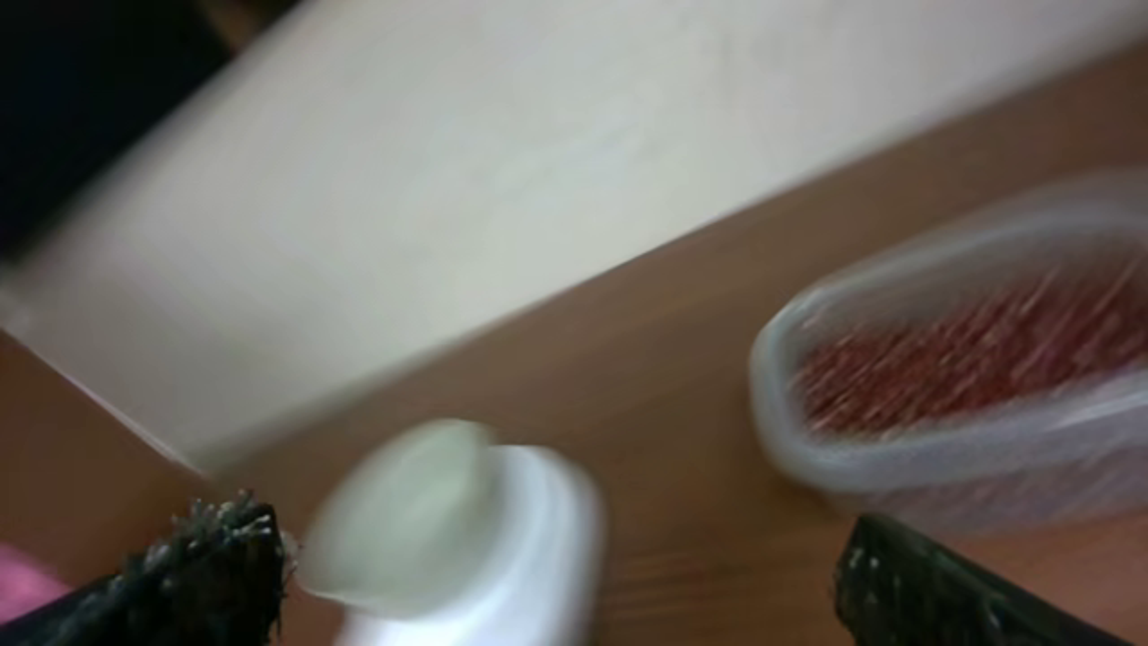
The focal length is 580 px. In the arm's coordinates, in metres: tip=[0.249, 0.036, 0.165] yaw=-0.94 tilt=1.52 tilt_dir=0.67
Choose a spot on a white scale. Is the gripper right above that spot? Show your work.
White scale: pixel (469, 537)
Spot straight below the gripper: below the picture
Error right in the picture ≈ -0.134 m
Error up in the picture ≈ 0.140 m
Picture right, in the arm's axes = (cos(yaw), sin(yaw)) = (cos(-0.94), sin(-0.94)) = (0.590, -0.808)
Picture up, in the arm's axes = (-sin(yaw), cos(yaw)) = (0.808, 0.590)
Move = error right × picture right + error up × picture up = -0.134 × (0.590, -0.808) + 0.140 × (0.808, 0.590) = (0.034, 0.191) m
New position = tip + move = (0.249, 0.036) + (0.034, 0.191) = (0.283, 0.227) m
Length of the move = √(0.034² + 0.191²) = 0.194 m
Lined up (within 0.02 m)? 0.194 ≥ 0.02, so no
